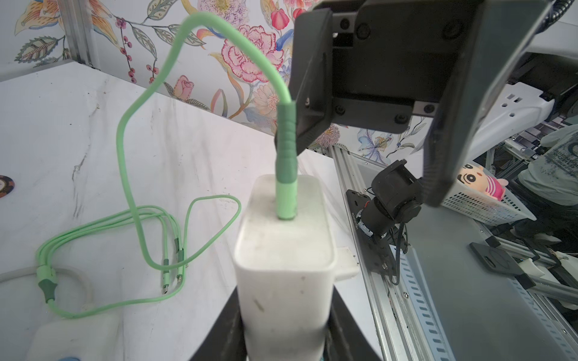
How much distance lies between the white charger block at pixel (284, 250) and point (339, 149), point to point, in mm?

670 mm

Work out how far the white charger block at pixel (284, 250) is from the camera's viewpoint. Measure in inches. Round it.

2 in

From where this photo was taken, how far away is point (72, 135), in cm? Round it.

34 cm

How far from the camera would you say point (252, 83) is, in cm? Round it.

58 cm

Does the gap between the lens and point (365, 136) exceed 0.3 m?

yes

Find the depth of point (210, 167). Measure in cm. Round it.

41 cm

